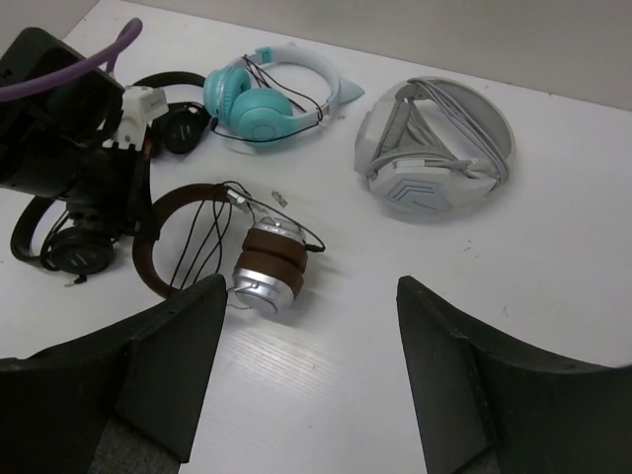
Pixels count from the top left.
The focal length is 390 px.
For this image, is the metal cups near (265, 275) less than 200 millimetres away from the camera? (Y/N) N
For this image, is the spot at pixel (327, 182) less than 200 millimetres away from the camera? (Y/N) N
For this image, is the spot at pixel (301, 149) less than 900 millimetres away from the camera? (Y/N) Y
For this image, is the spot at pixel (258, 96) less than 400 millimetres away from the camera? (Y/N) N
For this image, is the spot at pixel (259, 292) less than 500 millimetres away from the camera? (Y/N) Y
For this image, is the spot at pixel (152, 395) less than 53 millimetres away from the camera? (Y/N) N
